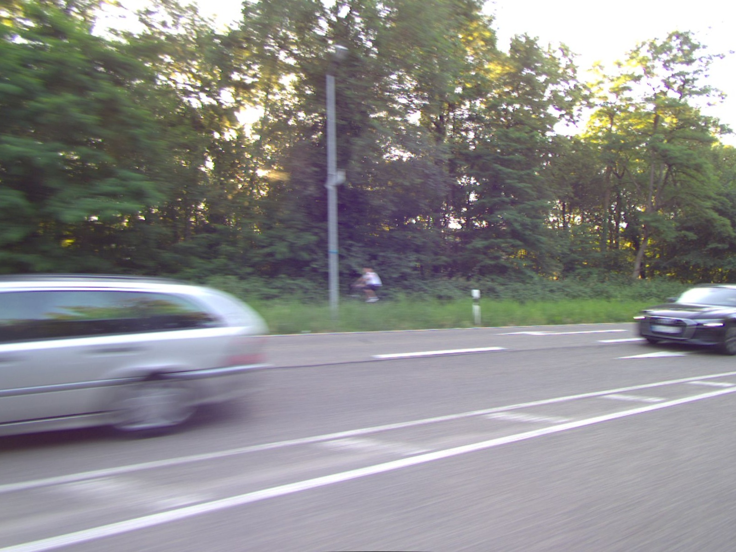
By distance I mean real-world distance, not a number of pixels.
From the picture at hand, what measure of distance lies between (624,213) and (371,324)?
35229mm

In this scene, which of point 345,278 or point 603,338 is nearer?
point 603,338

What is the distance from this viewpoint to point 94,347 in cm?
388

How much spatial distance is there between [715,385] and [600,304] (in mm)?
11513

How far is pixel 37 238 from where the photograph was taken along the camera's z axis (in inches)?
563

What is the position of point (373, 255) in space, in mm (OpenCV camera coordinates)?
(281, -930, 21285)

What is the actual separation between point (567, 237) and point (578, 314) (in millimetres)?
17828

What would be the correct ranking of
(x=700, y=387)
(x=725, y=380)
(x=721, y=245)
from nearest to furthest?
(x=700, y=387), (x=725, y=380), (x=721, y=245)

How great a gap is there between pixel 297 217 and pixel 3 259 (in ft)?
31.5

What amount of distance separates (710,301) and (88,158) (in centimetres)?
1723

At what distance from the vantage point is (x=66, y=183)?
46.1 feet

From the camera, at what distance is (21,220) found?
13619 millimetres

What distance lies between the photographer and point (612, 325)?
1357 cm

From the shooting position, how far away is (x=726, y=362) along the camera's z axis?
7806 millimetres

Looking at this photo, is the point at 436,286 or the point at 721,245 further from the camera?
the point at 721,245

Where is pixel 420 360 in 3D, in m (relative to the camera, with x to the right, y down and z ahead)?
(0.89, 1.37, 7.59)

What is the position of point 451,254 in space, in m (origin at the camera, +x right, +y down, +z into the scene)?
(5.01, -1.22, 26.93)

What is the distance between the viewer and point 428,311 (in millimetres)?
13973

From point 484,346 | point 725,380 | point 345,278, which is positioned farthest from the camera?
point 345,278

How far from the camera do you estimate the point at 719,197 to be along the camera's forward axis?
3060cm

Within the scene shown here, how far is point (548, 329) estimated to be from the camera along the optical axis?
40.0 ft

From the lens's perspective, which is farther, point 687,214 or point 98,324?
point 687,214

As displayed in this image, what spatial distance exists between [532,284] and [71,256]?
20.5m
